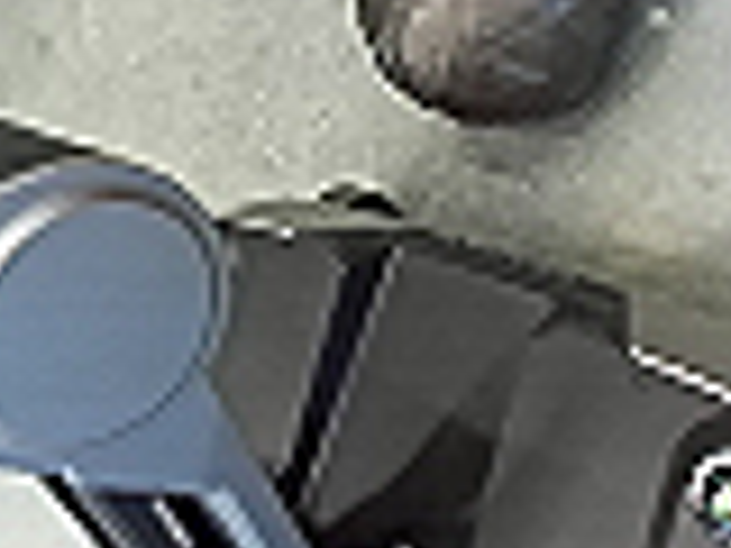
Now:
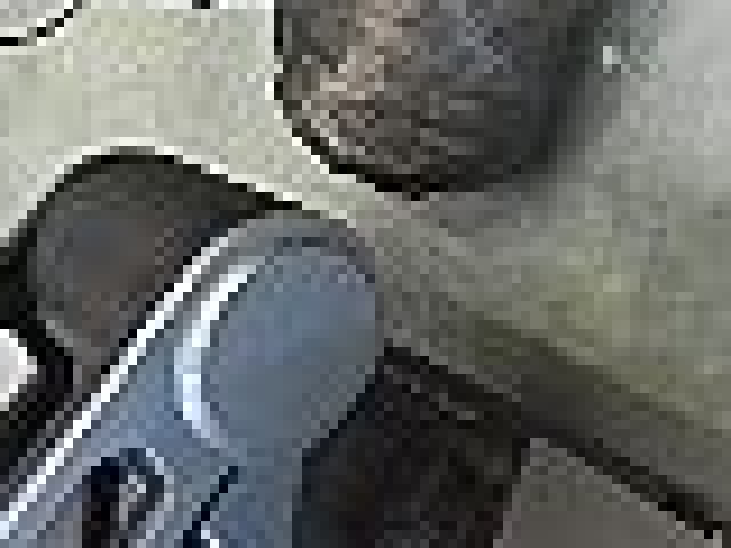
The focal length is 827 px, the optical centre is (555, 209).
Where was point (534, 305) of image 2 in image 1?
[582, 227]
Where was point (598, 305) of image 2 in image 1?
[642, 222]
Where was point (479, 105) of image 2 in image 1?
[553, 40]
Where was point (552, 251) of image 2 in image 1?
[601, 178]
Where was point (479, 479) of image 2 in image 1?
[589, 310]
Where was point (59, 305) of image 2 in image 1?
moved
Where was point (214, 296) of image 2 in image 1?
moved
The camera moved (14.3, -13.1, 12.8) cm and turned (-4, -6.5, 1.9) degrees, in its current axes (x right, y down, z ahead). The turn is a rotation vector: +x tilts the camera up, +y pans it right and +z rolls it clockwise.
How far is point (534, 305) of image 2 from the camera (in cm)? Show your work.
Same point in image 1: (582, 227)
Lens distortion: small
Corrected for the turn = (582, 227) rotated by (4, 6.5, -1.9) degrees = (676, 167)
Shift in x = 676 - 534 = 142 px
Pixels from centre = 676 - 555 = 121 px
Depth = (focal length * move right - pixels from centre * move ahead) / shift = (827 * 14.3 - 121 * 12.8) / 142 = (11826.1 - 1548.8) / 142 = 10277.3 / 142 = 72.4 cm
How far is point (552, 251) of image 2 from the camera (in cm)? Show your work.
Same point in image 1: (601, 178)
Lens distortion: small
Corrected for the turn = (601, 178) rotated by (4, 6.5, -1.9) degrees = (695, 116)
Shift in x = 695 - 552 = 143 px
Pixels from centre = 695 - 555 = 140 px
Depth = (focal length * move right - pixels from centre * move ahead) / shift = (827 * 14.3 - 140 * 12.8) / 143 = (11826.1 - 1792) / 143 = 10034.1 / 143 = 70.2 cm
